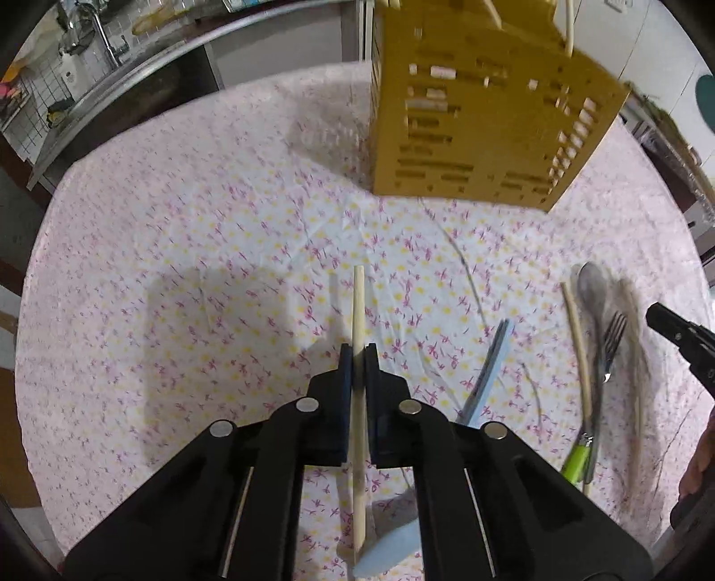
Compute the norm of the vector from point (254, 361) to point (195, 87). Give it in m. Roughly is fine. Looks like 0.93 metres.
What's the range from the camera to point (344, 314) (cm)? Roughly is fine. Its depth is about 15 centimetres.
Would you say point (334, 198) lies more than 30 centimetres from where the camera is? No.
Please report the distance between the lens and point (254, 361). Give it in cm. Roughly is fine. Its depth is about 14 centimetres.
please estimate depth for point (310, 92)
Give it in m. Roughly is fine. 0.23 metres, roughly.
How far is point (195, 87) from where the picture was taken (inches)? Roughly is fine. The depth is 23 inches.
